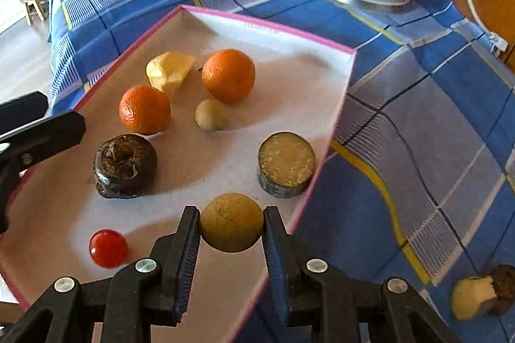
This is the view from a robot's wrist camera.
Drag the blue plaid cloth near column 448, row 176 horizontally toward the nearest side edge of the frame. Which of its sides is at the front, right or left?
Right.

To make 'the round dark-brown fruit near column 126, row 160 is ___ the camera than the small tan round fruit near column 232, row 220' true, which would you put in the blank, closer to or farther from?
Farther from.

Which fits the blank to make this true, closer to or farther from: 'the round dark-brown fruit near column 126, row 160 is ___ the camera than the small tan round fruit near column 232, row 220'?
Farther from.

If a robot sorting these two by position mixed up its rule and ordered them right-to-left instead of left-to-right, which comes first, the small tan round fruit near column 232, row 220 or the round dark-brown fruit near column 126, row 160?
The small tan round fruit.

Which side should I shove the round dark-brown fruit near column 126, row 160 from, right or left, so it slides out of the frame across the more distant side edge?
Left.

